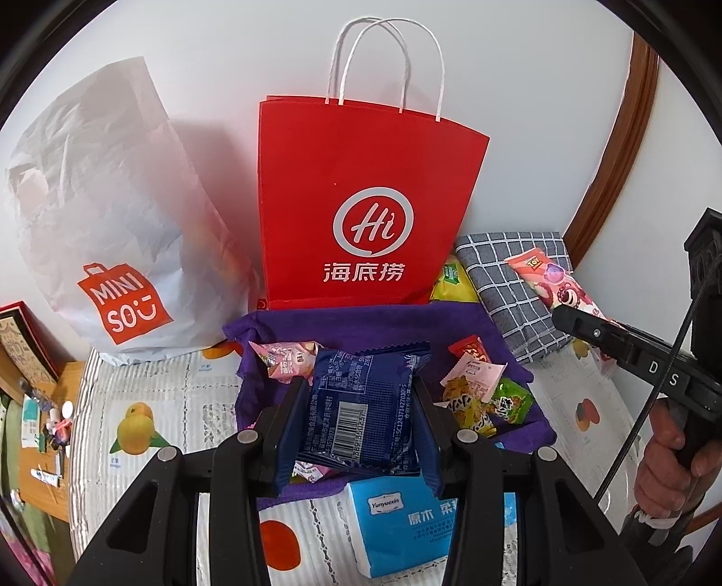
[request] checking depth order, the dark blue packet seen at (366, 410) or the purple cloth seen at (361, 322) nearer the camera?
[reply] The dark blue packet
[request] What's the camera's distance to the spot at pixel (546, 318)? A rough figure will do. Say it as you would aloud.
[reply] Four hundred twelve millimetres
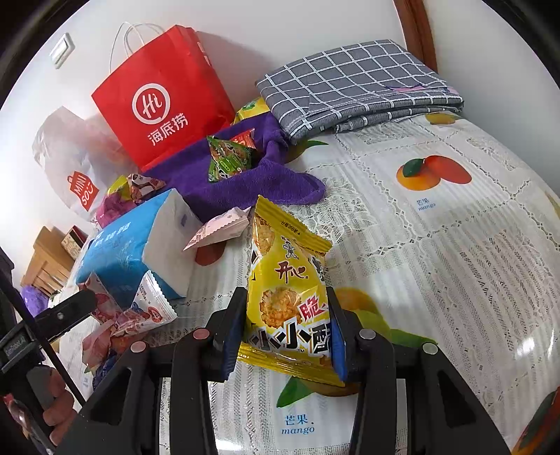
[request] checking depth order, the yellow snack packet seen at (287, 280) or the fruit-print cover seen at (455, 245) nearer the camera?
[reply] The yellow snack packet
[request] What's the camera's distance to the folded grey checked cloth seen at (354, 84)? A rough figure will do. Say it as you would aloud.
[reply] Two hundred eighty-five millimetres
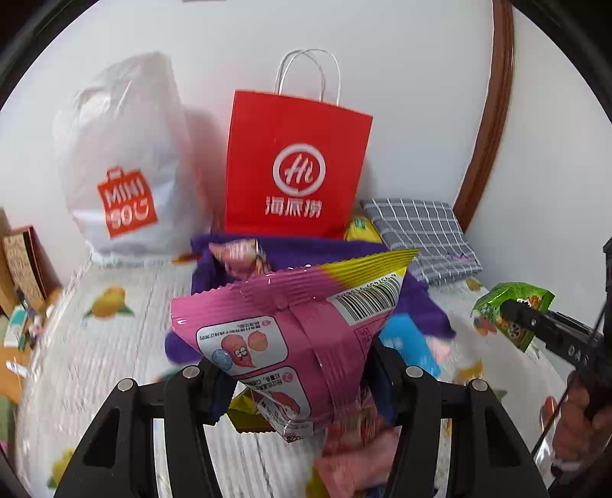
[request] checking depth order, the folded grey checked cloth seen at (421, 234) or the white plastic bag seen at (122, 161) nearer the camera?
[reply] The white plastic bag
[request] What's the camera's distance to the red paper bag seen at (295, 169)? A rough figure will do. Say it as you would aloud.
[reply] Three hundred forty-five millimetres
